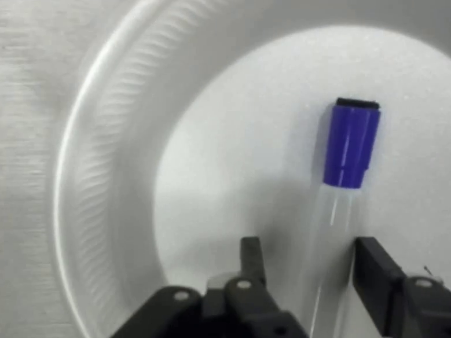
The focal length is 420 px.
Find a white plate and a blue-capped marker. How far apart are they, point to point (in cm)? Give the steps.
White plate: at (217, 76), depth ≈ 16.3 cm
Blue-capped marker: at (320, 281), depth ≈ 18.7 cm
Gap across the image ≈ 9.4 cm
Depth gap = 18.7 - 16.3 = 2.4 cm
Total distance = sqrt(gap across the image^2 + depth gap^2) = sqrt(9.4^2 + 2.4^2) = 9.7 cm
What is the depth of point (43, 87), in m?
0.166
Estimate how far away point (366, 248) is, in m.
0.155
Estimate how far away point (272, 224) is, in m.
0.181
